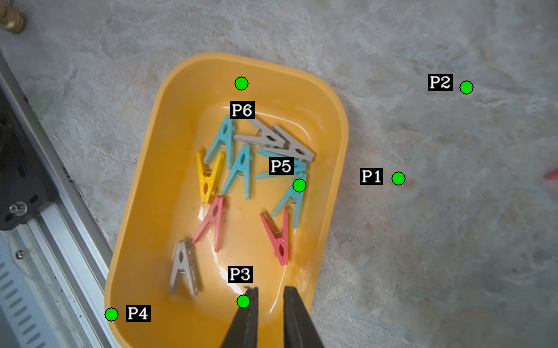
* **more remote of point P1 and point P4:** Point P1
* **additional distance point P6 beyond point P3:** 10.7 cm
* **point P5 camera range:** 21.1 cm
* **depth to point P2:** 21.8 cm
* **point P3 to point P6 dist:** 17.5 cm
